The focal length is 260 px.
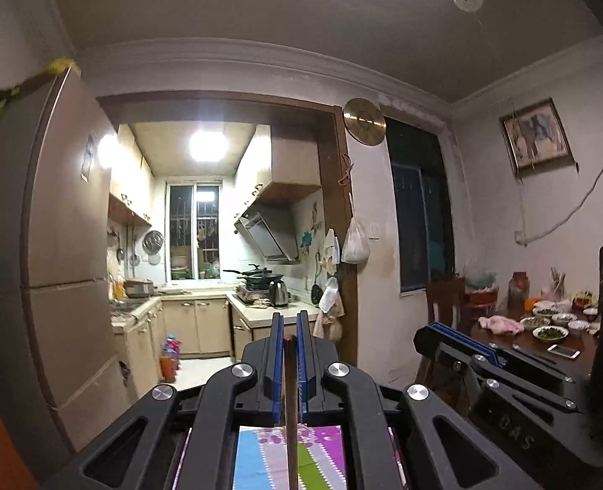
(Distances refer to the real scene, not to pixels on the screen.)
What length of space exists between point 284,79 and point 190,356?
2938 millimetres

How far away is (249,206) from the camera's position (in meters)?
2.309

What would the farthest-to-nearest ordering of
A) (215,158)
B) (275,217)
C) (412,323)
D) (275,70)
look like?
1. (215,158)
2. (275,217)
3. (412,323)
4. (275,70)

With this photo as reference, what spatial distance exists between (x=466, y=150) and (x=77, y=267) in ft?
9.373

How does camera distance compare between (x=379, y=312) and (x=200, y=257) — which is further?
(x=200, y=257)

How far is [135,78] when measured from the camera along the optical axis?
1.076 metres

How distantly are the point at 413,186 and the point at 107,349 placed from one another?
86.58 inches

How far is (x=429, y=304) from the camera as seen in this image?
1.730 meters

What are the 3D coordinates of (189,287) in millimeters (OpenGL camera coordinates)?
(-1435, -539, -3084)

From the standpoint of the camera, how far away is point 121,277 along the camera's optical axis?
2468 millimetres

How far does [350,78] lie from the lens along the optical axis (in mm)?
1598

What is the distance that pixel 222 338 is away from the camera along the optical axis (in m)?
2.793

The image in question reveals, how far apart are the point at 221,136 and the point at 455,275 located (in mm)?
2498

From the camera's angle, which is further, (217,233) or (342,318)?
(217,233)

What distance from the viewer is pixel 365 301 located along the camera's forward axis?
1.511 meters

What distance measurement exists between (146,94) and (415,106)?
6.798 ft

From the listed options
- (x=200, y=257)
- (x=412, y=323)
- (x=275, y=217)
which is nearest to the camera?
(x=412, y=323)

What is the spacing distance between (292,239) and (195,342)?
66.27 inches

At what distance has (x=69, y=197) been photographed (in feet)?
1.956

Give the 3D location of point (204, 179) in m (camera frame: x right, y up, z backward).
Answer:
(-1.333, 0.913, -3.343)

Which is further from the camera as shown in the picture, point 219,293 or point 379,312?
point 219,293

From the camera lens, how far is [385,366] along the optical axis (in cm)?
155.2

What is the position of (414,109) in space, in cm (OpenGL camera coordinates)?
(98.9, 116.8, -187.5)
